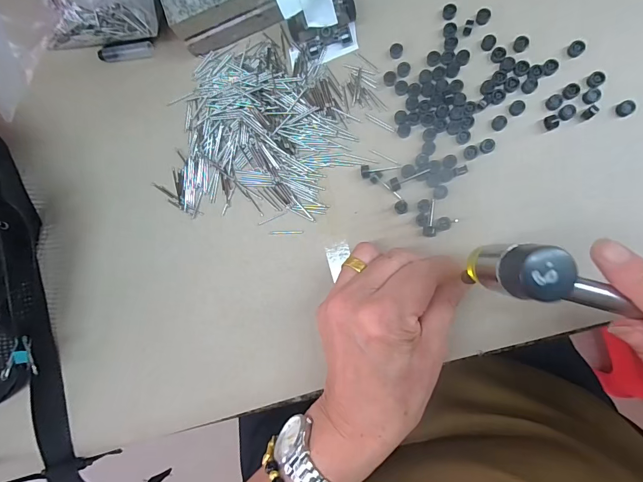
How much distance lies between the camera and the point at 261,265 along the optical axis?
27.6 centimetres

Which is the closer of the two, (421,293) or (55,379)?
(421,293)

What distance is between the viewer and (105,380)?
292mm

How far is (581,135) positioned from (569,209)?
0.049 meters

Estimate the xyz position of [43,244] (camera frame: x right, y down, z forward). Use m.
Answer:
(-0.227, 0.003, 0.303)

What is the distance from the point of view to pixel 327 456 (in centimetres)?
21.4

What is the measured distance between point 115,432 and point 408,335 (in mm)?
241

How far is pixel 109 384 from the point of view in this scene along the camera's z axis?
0.954 feet

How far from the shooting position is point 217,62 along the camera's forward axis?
286mm

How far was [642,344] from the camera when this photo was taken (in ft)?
0.560

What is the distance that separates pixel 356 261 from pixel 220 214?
116 mm

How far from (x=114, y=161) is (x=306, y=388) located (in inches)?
9.39

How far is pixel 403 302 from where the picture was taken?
0.196m

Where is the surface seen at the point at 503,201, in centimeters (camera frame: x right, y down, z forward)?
(12.1, -2.6, 24.7)

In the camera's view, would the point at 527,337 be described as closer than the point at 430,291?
No

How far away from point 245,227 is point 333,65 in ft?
0.445

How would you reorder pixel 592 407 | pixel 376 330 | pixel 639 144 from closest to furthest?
pixel 376 330 < pixel 639 144 < pixel 592 407

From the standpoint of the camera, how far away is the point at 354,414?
21.1 centimetres

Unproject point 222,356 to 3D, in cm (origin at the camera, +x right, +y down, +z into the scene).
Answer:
(-7.4, 8.7, 27.9)

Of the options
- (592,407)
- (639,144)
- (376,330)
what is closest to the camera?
(376,330)

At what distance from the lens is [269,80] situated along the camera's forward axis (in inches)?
10.85

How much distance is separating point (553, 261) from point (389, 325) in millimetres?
80
